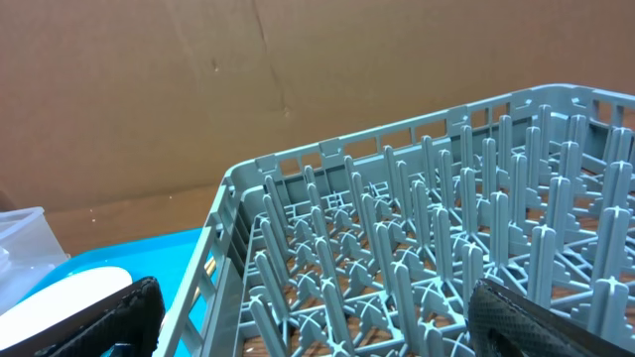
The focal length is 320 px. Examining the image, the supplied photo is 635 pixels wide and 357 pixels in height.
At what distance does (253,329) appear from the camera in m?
0.310

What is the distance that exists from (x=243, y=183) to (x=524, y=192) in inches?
13.75

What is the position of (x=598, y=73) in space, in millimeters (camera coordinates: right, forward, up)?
(459, 515, 167)

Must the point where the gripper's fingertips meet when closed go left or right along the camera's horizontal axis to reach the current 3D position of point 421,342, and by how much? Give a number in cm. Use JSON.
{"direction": "right", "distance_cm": 8.3}

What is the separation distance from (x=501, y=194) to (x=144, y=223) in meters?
0.588

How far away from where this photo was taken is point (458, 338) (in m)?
0.243

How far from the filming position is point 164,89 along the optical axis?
24.01 inches

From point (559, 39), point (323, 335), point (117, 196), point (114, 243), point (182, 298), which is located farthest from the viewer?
point (117, 196)

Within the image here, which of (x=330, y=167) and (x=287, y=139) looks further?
(x=287, y=139)

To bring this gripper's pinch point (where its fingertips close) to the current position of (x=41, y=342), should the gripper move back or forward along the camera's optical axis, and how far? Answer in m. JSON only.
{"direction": "back", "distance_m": 0.036}

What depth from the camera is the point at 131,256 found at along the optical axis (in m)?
0.497

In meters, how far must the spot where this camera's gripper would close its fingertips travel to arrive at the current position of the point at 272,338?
0.171

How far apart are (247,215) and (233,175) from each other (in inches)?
2.40

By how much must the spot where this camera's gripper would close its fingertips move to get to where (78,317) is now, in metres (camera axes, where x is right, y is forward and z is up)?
(-0.050, -0.027, 0.005)

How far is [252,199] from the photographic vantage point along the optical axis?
469 millimetres

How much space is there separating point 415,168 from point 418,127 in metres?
0.059

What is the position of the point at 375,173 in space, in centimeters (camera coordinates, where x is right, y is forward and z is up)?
(8.9, 47.2, 0.6)

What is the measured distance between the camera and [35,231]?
1.545 ft

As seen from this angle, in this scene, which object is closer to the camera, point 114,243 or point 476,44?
point 476,44

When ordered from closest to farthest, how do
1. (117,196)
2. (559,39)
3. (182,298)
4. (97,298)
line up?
(182,298), (97,298), (559,39), (117,196)

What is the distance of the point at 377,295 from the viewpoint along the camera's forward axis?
0.301 meters

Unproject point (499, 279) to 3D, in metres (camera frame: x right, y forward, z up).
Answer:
(0.163, 0.282, -0.090)

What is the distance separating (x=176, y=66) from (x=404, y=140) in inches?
16.86

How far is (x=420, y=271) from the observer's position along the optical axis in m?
0.311

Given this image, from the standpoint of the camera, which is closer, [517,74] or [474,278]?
[474,278]

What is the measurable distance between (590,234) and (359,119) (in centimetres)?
37.8

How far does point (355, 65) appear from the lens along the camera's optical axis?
0.551 m
